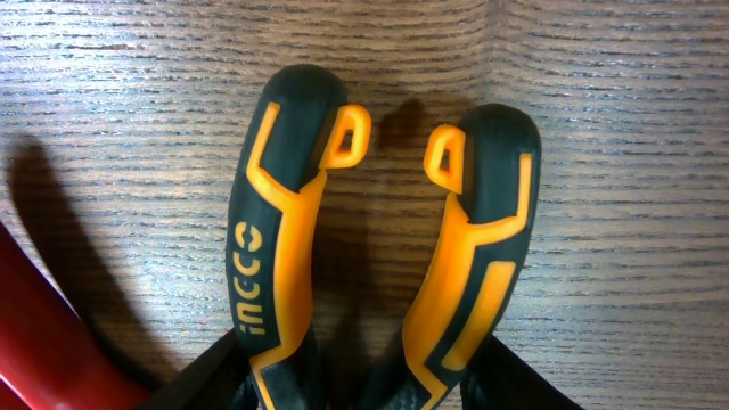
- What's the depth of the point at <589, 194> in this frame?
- 3.2 inches
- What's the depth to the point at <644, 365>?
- 3.9 inches
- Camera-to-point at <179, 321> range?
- 3.8 inches
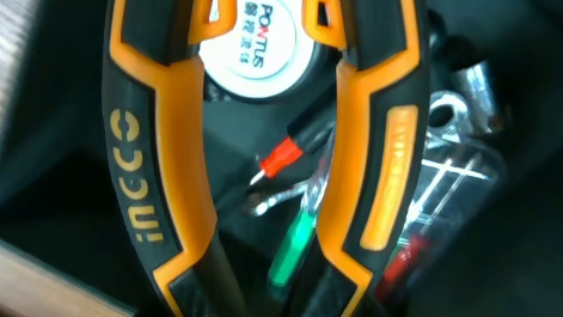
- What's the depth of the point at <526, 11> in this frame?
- 6.2 inches
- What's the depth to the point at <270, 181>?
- 8.0 inches
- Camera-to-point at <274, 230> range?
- 8.6 inches
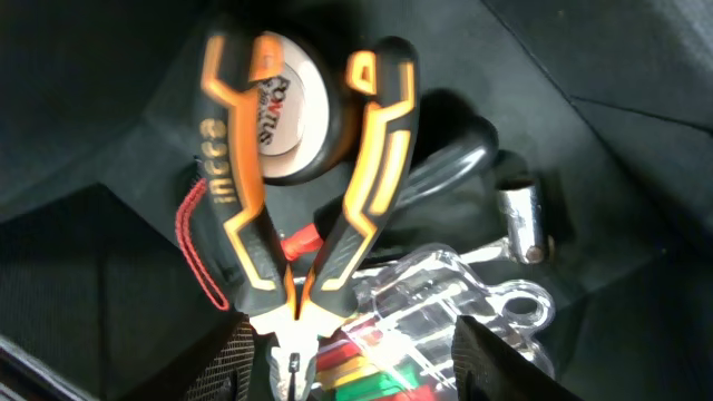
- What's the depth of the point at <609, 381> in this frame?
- 4.8 inches
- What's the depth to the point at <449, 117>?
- 5.4 inches
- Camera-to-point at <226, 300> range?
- 7.1 inches
